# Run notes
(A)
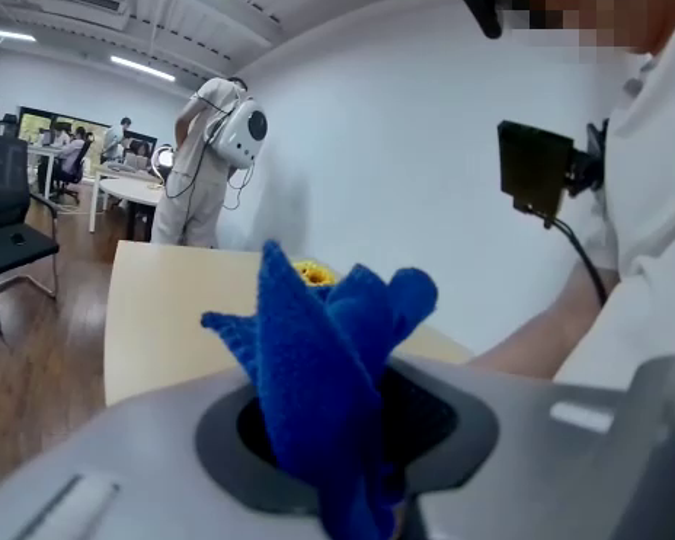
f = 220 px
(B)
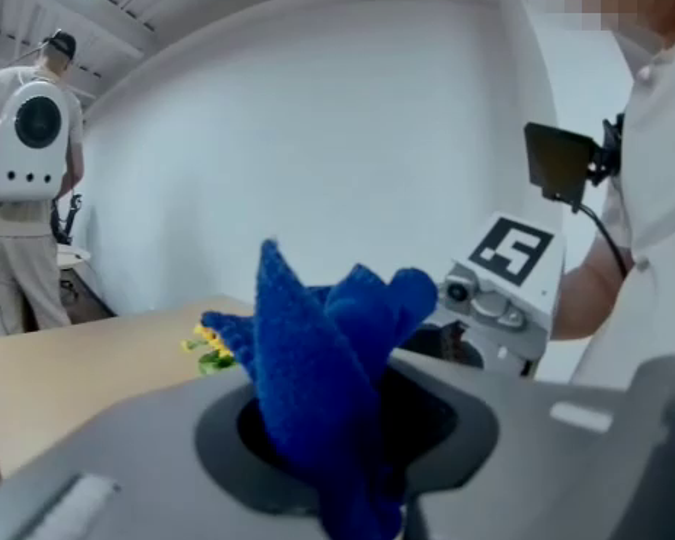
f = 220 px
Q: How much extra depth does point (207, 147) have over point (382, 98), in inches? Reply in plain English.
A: That's about 10.1 in.
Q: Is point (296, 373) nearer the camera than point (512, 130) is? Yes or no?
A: Yes.
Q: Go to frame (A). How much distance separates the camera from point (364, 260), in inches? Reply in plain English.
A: I'd say 43.4 in.
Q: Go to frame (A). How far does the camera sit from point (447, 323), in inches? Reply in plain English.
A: The camera is 33.4 in from point (447, 323).
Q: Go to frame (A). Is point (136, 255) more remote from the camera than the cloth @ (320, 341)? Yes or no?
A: Yes.
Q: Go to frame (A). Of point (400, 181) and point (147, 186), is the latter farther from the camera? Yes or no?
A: Yes.
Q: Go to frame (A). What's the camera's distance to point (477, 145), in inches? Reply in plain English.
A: Its depth is about 28.2 in.
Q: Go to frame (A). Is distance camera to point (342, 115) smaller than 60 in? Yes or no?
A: Yes.
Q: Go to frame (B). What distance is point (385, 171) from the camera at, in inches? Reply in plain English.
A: About 31.0 in.
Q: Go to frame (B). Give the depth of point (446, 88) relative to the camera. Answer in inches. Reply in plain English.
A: Point (446, 88) sits about 26.3 in away.
